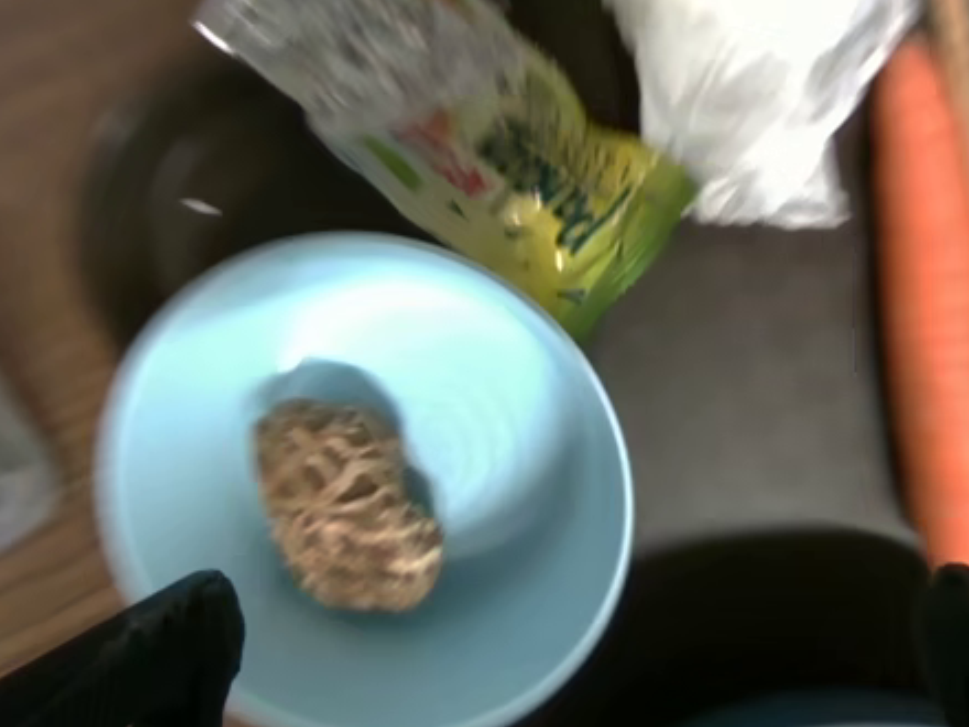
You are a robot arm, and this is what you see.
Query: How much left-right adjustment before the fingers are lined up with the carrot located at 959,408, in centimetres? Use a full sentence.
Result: Measured left/right from the fingertips, the carrot located at 959,408 sits 9.3 cm to the right.
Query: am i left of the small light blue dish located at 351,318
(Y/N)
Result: N
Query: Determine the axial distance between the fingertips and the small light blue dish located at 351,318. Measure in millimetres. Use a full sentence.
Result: The forward distance from the fingertips along the gripper's axis to the small light blue dish located at 351,318 is 103 mm.
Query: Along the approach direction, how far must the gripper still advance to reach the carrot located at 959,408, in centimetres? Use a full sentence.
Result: The approach depth from the fingertips to the carrot located at 959,408 is about 7.9 cm.
